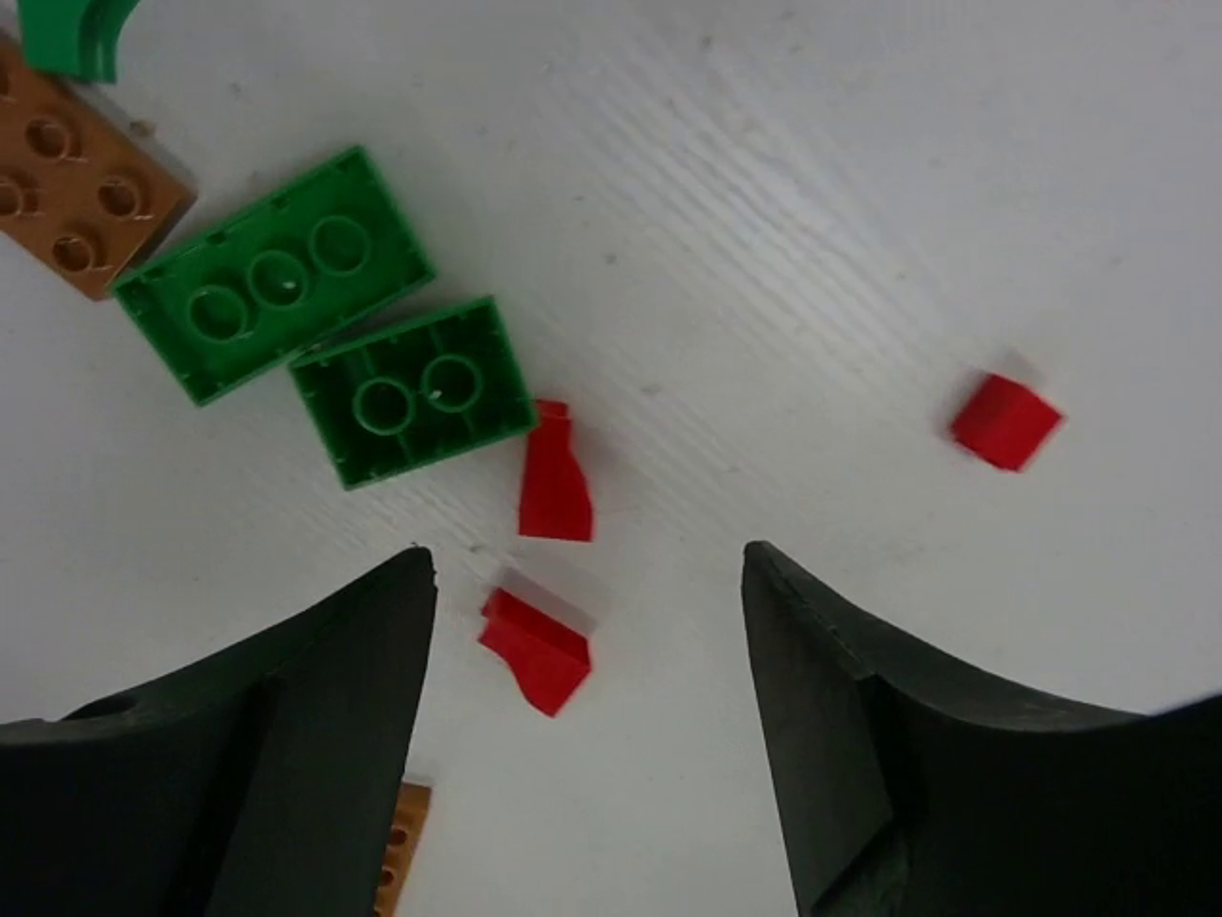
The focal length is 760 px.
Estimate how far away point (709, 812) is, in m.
0.248
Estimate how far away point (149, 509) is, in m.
0.190
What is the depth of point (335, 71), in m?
0.163
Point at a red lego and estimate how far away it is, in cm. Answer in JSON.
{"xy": [1003, 425], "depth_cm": 19.9}
